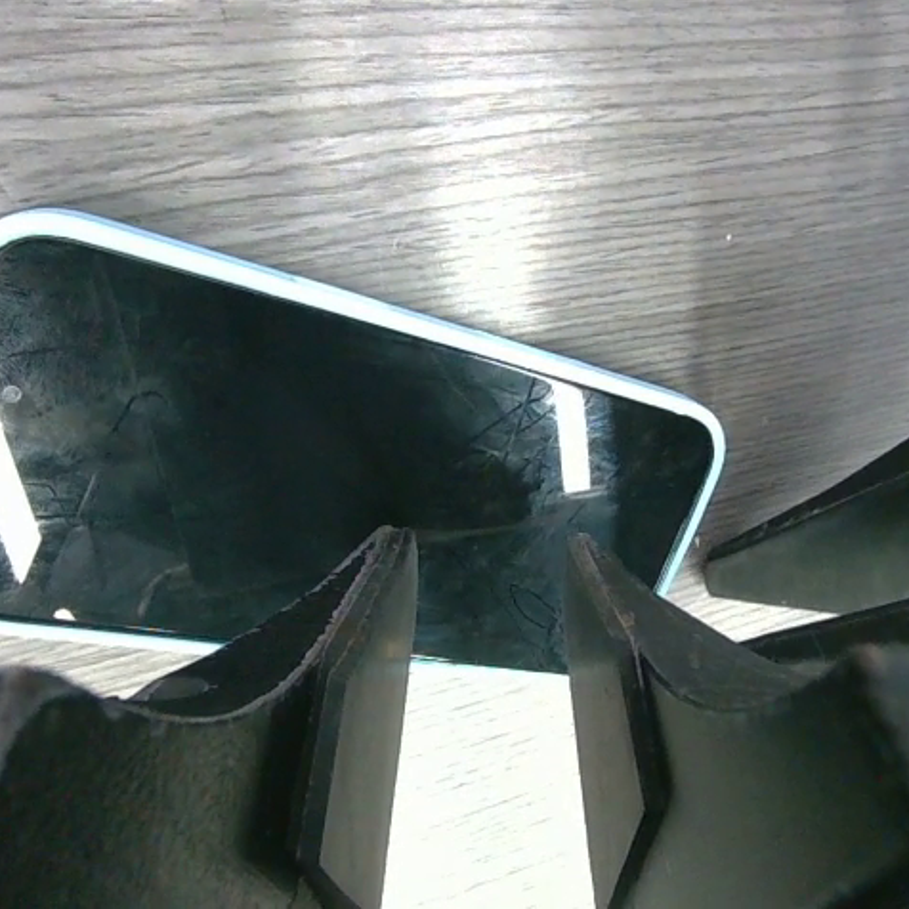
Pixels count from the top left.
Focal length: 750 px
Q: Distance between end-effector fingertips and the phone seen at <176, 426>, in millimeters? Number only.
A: 62
